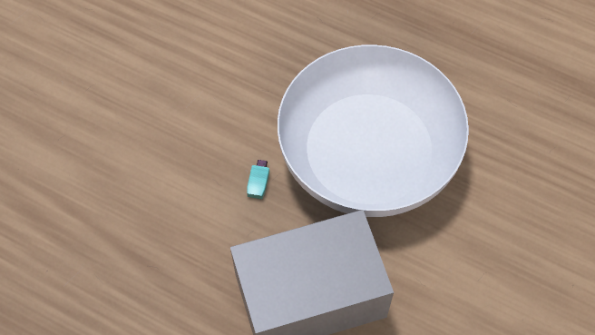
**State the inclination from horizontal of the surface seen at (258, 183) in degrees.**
0 degrees

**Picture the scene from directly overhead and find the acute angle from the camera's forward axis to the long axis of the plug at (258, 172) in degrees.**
11 degrees

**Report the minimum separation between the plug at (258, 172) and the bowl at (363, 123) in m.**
0.021 meters

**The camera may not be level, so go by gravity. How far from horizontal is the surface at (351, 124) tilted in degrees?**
0 degrees

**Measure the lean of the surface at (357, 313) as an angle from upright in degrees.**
0 degrees

